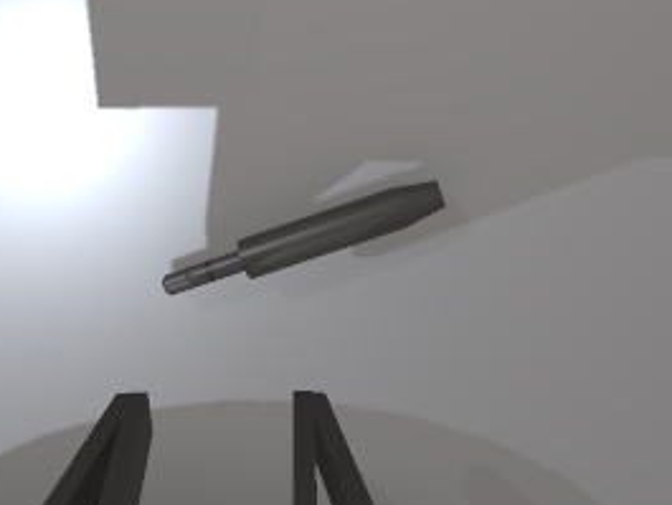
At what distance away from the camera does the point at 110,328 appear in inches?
5.36

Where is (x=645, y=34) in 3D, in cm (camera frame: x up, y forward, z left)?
(3.2, 11.5, -4.5)

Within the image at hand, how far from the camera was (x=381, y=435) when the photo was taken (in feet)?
0.499

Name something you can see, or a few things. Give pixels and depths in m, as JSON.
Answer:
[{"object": "plug", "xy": [315, 234], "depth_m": 0.122}]

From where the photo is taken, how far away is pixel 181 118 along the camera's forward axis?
11.7 centimetres

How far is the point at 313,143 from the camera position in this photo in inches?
4.74

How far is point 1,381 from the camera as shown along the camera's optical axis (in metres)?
0.141

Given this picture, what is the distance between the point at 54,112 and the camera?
11.5cm

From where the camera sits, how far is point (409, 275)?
0.440 ft

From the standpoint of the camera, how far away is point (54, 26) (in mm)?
109
